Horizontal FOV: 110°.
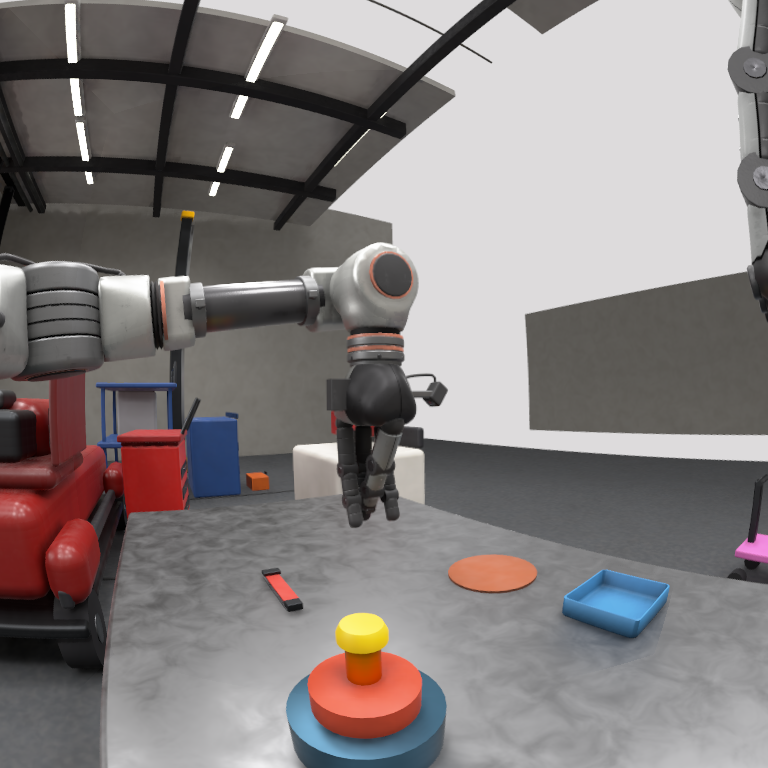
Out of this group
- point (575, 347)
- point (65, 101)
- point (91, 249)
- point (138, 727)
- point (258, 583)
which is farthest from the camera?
point (575, 347)

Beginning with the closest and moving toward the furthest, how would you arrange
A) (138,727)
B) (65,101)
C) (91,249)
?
1. (138,727)
2. (65,101)
3. (91,249)

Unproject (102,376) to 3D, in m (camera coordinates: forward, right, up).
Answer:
(6.595, -5.602, 0.149)

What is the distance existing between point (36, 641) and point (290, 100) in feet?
19.213

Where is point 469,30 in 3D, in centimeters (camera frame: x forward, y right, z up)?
(306.2, 92.6, 382.7)

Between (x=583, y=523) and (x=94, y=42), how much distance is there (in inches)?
288.66

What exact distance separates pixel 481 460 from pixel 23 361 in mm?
7303

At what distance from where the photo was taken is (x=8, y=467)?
1.145 meters

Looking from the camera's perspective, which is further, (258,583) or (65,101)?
(65,101)

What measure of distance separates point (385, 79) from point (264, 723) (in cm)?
579.6

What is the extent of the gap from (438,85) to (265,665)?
5941 mm

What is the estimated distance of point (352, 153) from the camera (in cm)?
595.4

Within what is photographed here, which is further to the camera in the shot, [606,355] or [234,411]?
[606,355]

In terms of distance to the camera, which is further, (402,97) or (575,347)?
(575,347)

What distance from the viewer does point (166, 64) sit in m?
3.268

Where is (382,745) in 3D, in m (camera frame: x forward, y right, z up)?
(0.246, -0.001, -0.313)

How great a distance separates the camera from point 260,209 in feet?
25.538

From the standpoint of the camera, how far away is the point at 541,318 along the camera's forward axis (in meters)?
12.568

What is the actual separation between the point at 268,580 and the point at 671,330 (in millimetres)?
11399

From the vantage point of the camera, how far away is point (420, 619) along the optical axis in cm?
56.1

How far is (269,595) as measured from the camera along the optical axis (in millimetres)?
637

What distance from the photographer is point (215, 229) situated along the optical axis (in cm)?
791.6

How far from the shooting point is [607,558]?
0.706 metres
